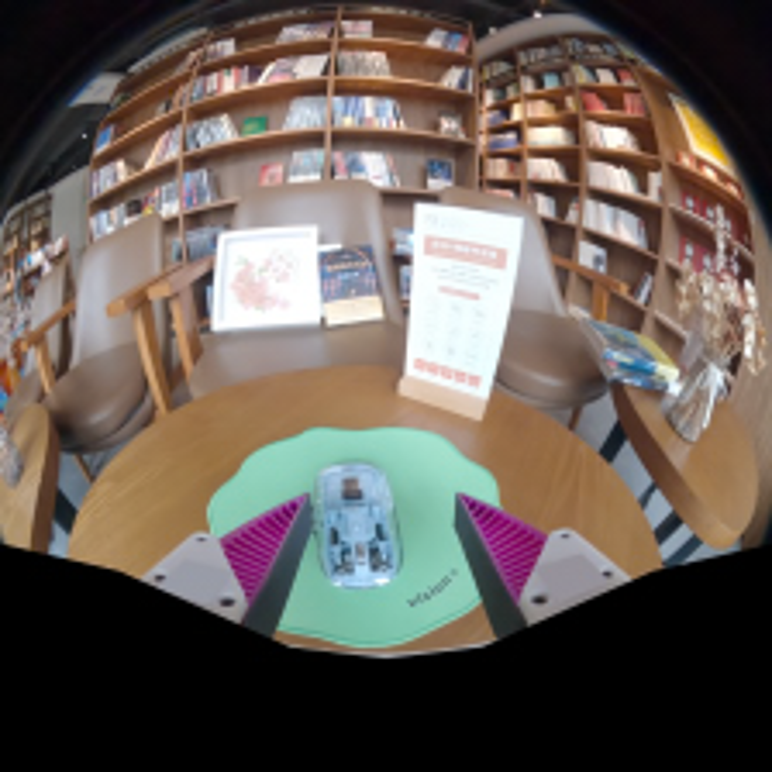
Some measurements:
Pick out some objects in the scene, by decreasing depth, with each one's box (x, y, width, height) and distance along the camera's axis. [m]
- brown leather chair: [148, 179, 259, 221]; 0.791 m
- colorful magazine: [321, 245, 62, 82]; 0.774 m
- white framed picture: [210, 224, 111, 107]; 0.731 m
- brown leather chair: [438, 186, 169, 238]; 0.651 m
- colorful magazine: [582, 321, 97, 62]; 0.436 m
- colorful magazine: [600, 358, 76, 35]; 0.409 m
- white menu sign: [403, 203, 121, 197]; 0.273 m
- transparent toy car: [314, 465, 86, 124]; 0.195 m
- green placemat: [207, 427, 293, 221]; 0.179 m

